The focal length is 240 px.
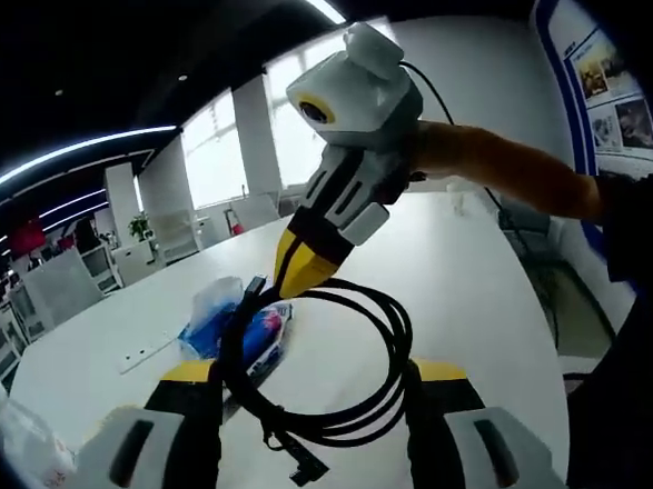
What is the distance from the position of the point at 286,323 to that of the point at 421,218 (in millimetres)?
710

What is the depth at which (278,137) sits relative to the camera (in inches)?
107.64

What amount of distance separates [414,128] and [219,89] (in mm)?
4137

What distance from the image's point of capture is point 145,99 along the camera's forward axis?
2334mm

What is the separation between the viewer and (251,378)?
22.7 centimetres

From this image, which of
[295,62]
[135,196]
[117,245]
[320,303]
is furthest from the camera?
[135,196]

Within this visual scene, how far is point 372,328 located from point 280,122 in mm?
2929

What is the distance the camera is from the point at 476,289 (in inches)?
13.42

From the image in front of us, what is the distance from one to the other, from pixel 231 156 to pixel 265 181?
86.5cm

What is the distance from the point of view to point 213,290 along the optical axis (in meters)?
0.254

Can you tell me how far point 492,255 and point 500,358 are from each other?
0.328 metres

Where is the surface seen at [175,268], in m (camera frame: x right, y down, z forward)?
(-0.589, 0.089, 0.781)

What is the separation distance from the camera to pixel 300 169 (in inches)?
107.53

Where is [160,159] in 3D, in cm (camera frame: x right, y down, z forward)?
(-387.9, -205.6, 429.0)

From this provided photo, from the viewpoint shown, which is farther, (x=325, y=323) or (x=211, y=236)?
(x=211, y=236)

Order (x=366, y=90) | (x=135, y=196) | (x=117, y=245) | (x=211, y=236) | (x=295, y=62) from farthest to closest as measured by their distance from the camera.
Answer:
1. (x=135, y=196)
2. (x=117, y=245)
3. (x=211, y=236)
4. (x=295, y=62)
5. (x=366, y=90)

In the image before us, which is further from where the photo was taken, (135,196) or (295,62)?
(135,196)

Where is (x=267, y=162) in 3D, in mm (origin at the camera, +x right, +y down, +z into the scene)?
(-762, -1071, 2887)

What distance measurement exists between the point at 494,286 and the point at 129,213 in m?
6.475

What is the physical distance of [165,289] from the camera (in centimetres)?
57.5

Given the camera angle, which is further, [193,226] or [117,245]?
[117,245]

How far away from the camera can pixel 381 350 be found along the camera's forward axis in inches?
10.44

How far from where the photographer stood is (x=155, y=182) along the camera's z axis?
15.180 feet
